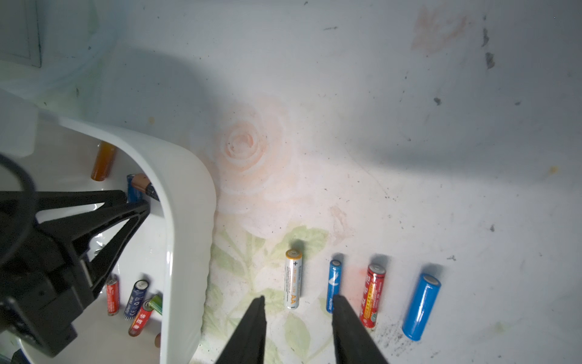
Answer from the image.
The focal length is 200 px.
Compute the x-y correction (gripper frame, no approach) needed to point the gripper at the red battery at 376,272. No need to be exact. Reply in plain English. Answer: The sideways and vertical offset from the gripper's axis to the red battery at 376,272 is 0.07 m to the right and 0.04 m down.
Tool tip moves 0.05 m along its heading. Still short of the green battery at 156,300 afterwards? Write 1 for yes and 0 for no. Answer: 1
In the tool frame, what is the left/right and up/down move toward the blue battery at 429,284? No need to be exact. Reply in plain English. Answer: Aligning the claw with the blue battery at 429,284 in the tool frame takes 0.10 m to the right and 0.04 m down.
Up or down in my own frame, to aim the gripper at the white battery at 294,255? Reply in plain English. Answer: You'd move down.
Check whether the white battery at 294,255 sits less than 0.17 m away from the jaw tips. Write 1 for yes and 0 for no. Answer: 1
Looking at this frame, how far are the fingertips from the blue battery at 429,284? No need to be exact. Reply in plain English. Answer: Approximately 0.12 m.
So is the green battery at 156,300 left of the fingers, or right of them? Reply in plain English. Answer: The answer is left.
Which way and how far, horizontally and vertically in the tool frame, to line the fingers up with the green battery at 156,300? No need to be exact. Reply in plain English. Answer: The gripper should go 0.15 m to the left and 0.11 m down.
